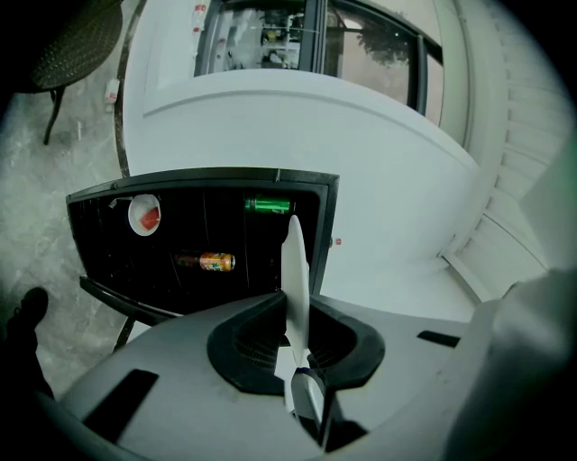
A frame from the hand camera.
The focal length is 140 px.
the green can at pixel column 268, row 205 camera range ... 36.3 cm
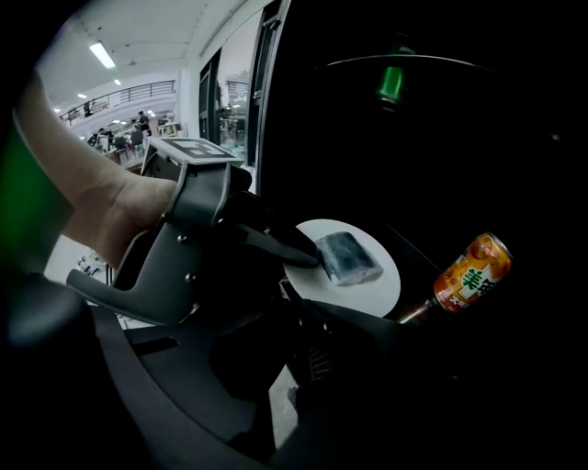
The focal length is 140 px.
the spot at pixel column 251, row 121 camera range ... 110.6 cm
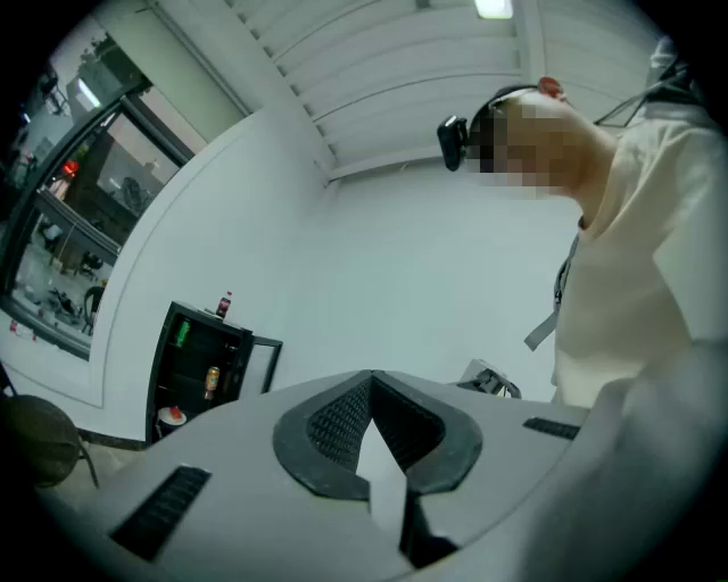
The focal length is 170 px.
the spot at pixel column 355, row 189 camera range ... 152.8 cm
